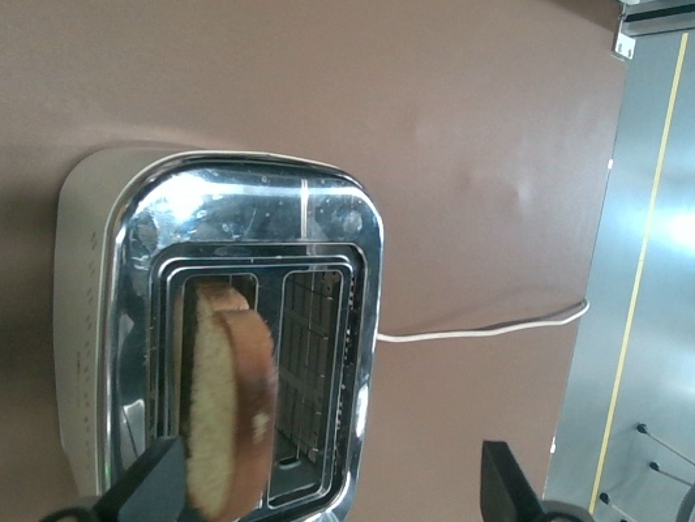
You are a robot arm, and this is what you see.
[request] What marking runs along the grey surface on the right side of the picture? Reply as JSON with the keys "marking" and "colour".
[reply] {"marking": "long straight line", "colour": "yellow"}
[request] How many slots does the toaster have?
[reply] Two slots
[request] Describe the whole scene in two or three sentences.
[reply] A toaster with a shiny metal top and pale sides sits on a brown surface, with a piece of bread sticking out of one slot. A white cord runs from it towards a grey area with a yellow line. Dark gripper fingers show at the bottom edge of the picture.
[request] What is the true 3D distance from the spot at (197, 278) to the bread at (227, 414)?
[reply] 6.5 centimeters.
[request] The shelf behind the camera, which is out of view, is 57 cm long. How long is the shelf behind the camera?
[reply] 57 cm
